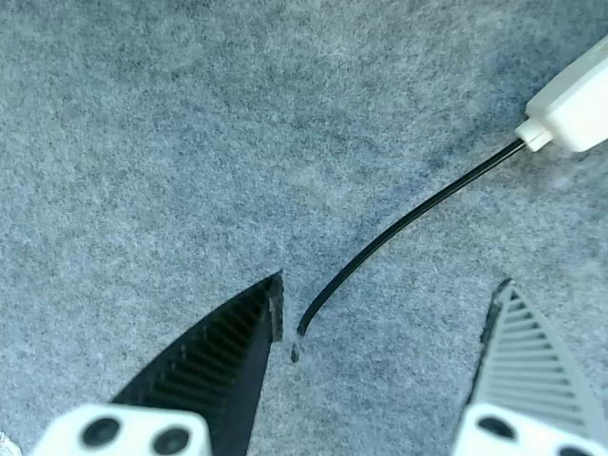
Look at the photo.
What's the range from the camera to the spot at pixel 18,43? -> Somewhere near 20.0 centimeters.
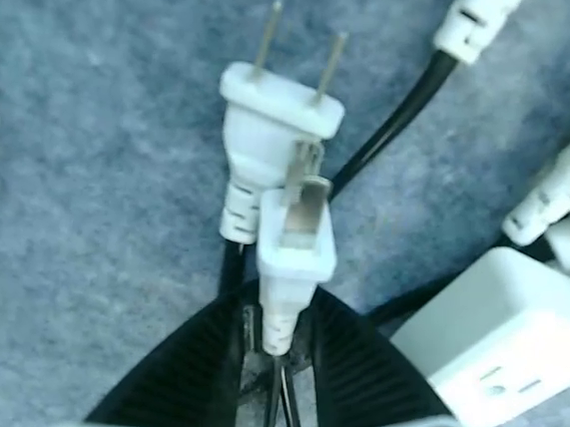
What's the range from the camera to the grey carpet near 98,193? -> Somewhere near 10.8 centimeters.
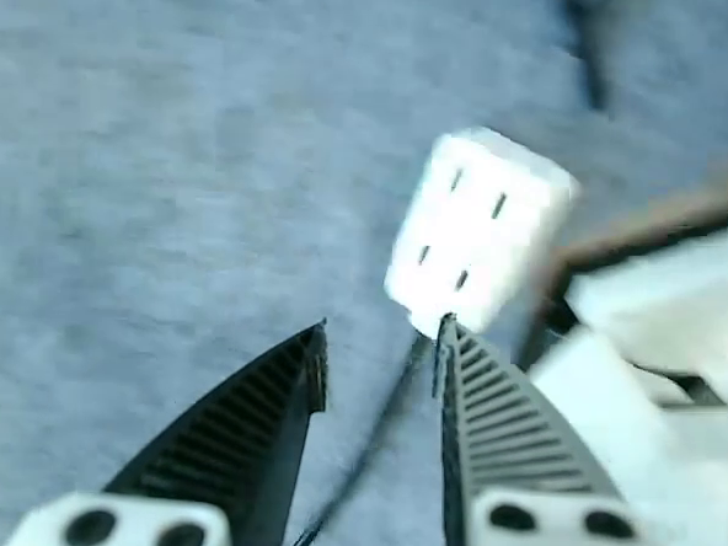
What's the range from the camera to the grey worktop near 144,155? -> Somewhere near 13.8 centimeters.
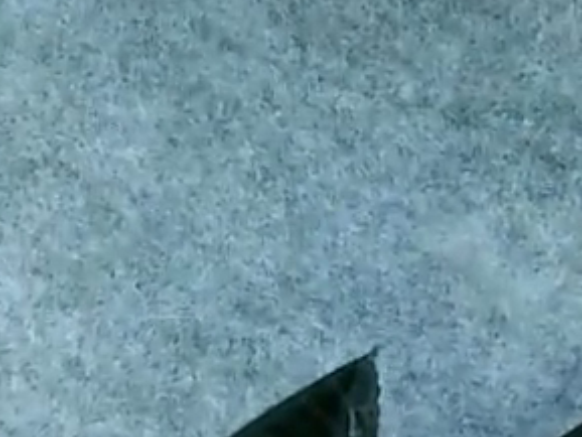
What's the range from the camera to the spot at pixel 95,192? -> Somewhere near 18.9 centimeters.
